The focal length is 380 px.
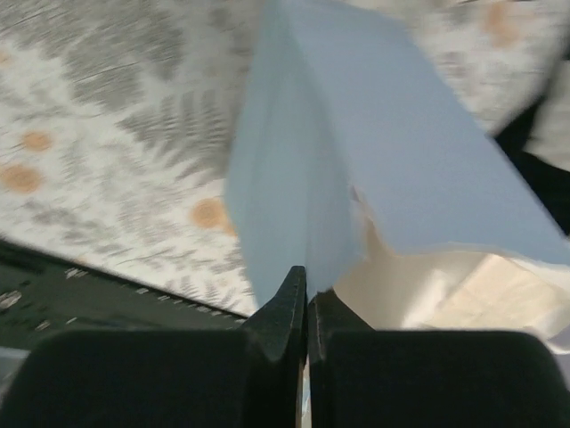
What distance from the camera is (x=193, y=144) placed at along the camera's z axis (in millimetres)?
397

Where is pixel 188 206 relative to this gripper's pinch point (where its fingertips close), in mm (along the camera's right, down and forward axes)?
(-116, -29, 285)

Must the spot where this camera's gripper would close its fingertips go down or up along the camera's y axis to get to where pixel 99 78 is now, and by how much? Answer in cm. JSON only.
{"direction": "up", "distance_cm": 13.4}

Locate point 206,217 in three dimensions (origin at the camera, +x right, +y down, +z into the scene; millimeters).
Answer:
(-90, 4, 451)

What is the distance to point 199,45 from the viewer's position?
13.68 inches

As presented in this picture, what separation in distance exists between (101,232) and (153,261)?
6.9 centimetres

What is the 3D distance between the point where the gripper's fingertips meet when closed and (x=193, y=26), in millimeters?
276

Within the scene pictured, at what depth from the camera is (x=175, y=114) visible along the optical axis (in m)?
0.37

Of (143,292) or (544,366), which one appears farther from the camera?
(143,292)

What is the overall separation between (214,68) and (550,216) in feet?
1.63

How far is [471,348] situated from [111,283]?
47.0cm

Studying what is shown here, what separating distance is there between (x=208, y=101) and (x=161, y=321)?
29.6 cm

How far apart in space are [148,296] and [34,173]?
0.19 meters

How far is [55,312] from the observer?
0.44m

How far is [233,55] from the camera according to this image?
36.3 cm

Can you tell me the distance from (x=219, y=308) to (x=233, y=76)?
31.9 centimetres

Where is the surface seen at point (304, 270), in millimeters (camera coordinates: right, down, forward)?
(7, 20, 133)

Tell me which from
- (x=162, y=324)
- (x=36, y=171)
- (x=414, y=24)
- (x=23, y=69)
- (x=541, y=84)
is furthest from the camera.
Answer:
(x=541, y=84)

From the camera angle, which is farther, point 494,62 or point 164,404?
point 494,62

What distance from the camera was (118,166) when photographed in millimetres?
378

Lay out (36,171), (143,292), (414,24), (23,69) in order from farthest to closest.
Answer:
(143,292), (414,24), (36,171), (23,69)

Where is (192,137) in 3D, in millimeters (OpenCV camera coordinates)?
(-91, -76, 392)

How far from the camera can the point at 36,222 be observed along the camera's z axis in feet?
1.24

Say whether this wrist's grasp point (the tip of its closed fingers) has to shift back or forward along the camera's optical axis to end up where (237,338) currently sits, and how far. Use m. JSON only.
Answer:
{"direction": "back", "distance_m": 0.114}

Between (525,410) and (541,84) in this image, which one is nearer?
(525,410)

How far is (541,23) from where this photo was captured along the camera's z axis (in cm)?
49.6

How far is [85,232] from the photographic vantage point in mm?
402
